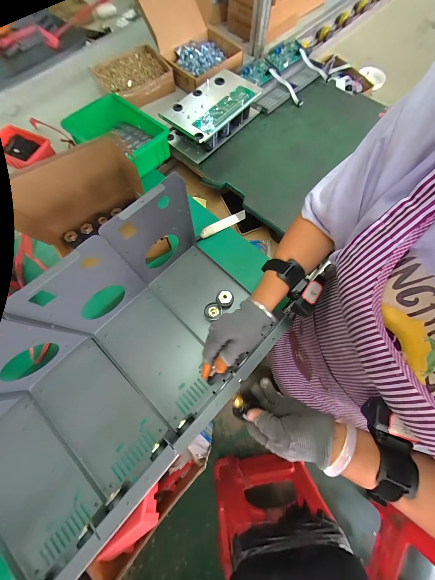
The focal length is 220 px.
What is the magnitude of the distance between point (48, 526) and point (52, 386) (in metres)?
0.221

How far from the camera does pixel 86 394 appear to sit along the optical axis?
0.445m

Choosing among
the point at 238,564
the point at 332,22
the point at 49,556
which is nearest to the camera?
the point at 49,556

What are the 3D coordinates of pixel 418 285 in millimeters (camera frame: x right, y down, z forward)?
(179, -4, 193)

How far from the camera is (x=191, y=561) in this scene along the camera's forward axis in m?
0.893

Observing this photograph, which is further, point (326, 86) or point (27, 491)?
point (326, 86)

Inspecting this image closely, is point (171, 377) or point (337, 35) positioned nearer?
point (171, 377)

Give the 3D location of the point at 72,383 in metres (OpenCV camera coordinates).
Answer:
(-0.298, 0.191, 0.446)

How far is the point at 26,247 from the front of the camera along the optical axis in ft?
1.655

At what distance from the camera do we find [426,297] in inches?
7.47

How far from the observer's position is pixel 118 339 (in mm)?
465

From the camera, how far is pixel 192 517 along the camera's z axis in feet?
3.067

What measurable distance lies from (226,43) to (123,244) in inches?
30.35

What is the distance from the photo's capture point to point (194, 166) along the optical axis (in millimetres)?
607

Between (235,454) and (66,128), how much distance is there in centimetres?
134.1

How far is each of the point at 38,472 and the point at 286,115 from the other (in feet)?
3.476

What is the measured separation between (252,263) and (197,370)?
27.3 cm

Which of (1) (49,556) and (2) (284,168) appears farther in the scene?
(2) (284,168)

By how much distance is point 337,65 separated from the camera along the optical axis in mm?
877

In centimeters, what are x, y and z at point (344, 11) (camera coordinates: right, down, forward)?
(62.0, -135.6, 106.0)

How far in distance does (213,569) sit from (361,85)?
79.62 inches

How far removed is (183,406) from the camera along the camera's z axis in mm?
422

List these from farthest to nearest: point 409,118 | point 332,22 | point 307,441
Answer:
point 332,22
point 307,441
point 409,118
